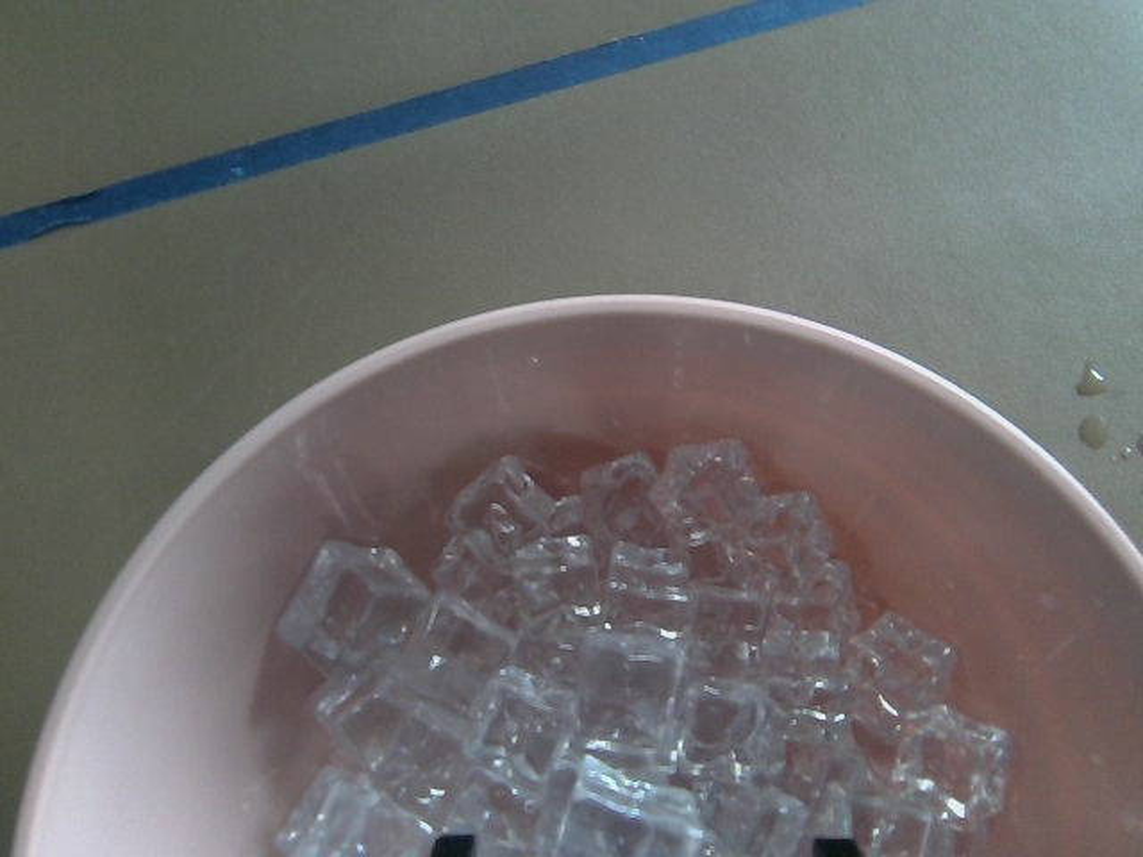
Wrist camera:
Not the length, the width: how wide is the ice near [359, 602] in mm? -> The estimated width of the ice near [359, 602] is 27 millimetres.
